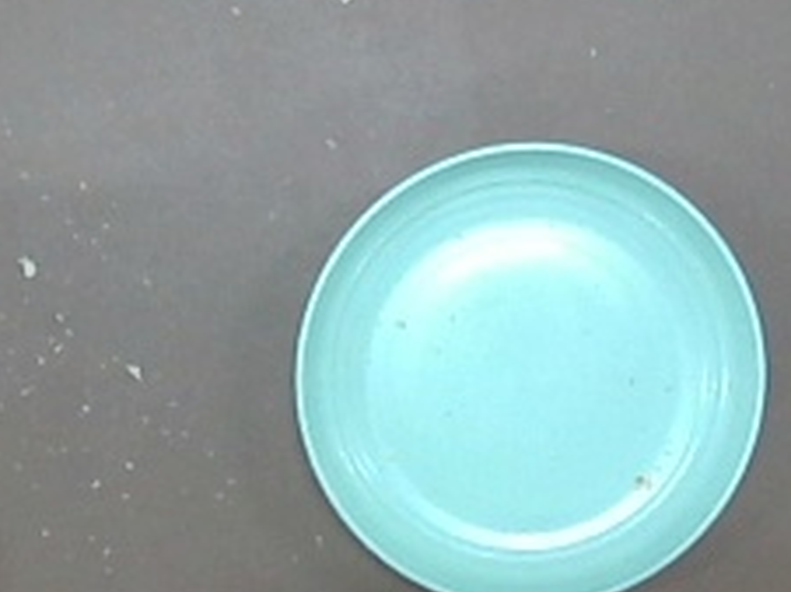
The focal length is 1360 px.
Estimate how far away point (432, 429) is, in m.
0.598
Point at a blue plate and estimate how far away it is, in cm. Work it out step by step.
Location: (530, 376)
Opposite edges: (295, 376), (764, 376)
Apparent size = 764 - 295 = 469 px
Actual size ≈ 20.1 cm
Depth = focal length × actual size / apparent size = 1360 × 20.1 / 469 = 58.3 cm
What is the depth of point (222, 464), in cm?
60.8
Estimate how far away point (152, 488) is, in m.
0.610
